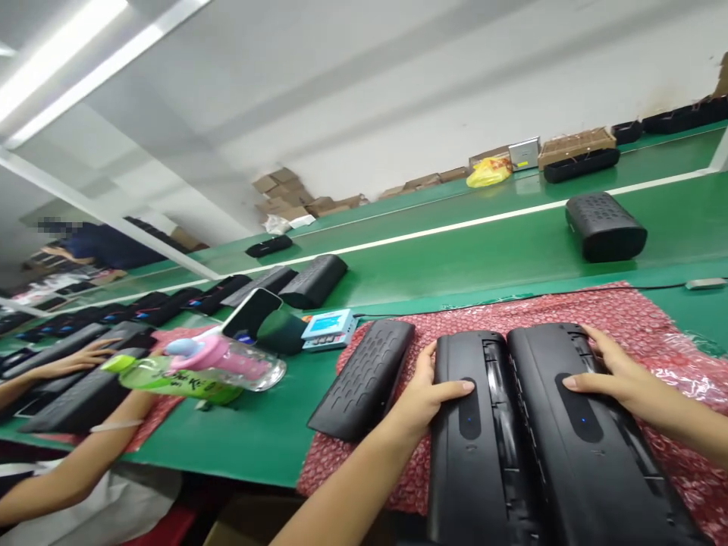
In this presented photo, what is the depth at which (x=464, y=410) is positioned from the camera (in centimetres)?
22.0

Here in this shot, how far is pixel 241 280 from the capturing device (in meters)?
1.203

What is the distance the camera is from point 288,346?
59.6cm

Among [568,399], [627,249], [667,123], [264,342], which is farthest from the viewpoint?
[667,123]

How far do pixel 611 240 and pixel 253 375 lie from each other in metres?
0.756

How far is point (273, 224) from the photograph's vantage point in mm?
1964

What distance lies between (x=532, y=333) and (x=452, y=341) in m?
0.103

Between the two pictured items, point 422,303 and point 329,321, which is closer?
point 422,303

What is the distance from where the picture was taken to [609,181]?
678mm

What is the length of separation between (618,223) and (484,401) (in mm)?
440

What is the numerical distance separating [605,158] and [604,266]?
700 mm

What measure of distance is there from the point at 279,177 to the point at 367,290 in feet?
12.655

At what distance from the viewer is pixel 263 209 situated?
177.21 inches

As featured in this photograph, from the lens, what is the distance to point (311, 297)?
721mm

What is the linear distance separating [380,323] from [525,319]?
0.264 m

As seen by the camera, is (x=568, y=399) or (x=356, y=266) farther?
(x=356, y=266)

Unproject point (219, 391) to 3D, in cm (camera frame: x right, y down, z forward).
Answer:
(-27.1, 31.4, 57.6)

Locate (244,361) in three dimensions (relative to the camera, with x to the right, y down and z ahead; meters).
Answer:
(-0.208, 0.219, 0.526)

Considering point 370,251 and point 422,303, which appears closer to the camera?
point 422,303

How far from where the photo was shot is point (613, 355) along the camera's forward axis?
17.7 centimetres

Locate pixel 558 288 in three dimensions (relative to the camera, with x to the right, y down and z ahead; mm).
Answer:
(371, 39, 380)

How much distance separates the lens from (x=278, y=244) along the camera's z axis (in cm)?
164.8

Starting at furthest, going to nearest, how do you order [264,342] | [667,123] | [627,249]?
1. [667,123]
2. [264,342]
3. [627,249]
